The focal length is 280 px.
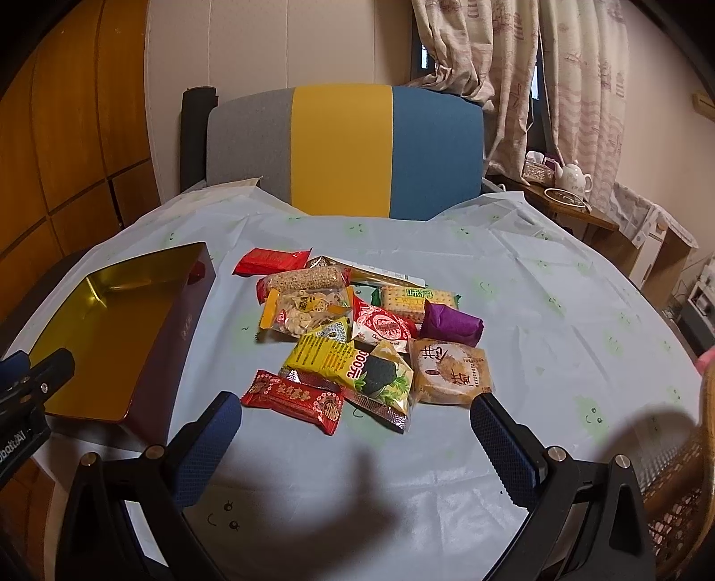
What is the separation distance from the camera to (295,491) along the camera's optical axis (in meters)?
0.16

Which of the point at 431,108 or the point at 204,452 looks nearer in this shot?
the point at 204,452

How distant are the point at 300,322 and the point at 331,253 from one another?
0.18m

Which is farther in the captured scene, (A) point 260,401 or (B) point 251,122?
(B) point 251,122

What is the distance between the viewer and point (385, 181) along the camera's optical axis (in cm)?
94.3

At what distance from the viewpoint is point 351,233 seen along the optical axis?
46.3 cm

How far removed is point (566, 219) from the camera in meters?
0.82

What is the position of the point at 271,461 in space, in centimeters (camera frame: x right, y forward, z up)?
(-6.2, 17.7, -11.2)

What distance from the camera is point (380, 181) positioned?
3.101ft

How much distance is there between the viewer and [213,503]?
145 mm

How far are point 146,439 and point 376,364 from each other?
0.20 m

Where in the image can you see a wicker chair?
(683, 499)

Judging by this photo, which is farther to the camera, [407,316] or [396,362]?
[407,316]

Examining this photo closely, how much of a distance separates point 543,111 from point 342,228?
4.196 ft

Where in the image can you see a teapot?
(574, 179)

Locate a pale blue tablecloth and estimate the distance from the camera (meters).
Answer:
(536, 313), 0.320 meters

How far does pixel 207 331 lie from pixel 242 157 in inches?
36.24

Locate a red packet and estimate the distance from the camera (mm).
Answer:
(296,400), 201 mm

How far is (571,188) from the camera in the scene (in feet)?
2.65

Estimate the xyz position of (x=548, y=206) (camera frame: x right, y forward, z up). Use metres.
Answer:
(0.703, 0.757, 0.380)

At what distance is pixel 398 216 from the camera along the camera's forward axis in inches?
39.83
